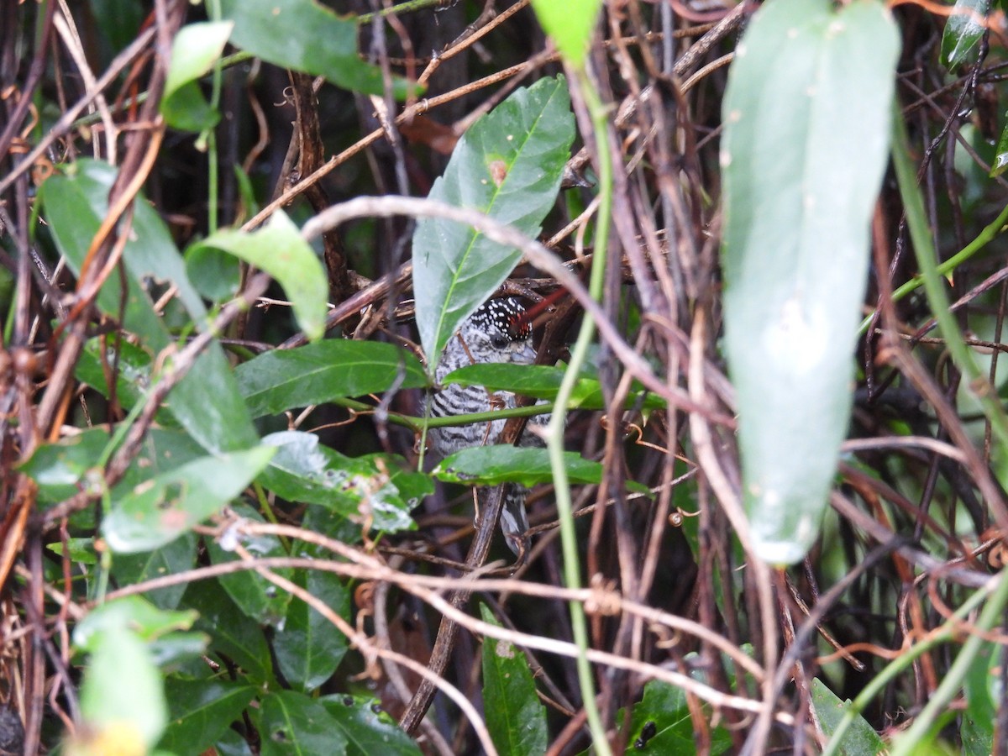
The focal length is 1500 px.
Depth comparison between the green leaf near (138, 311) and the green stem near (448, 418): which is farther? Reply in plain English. The green stem, I'd say.
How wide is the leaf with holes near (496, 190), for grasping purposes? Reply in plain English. roughly 4.0 cm
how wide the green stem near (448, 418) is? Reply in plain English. Close to 0.3 cm.
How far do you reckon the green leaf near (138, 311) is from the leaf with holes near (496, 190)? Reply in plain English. Around 15.2 cm.
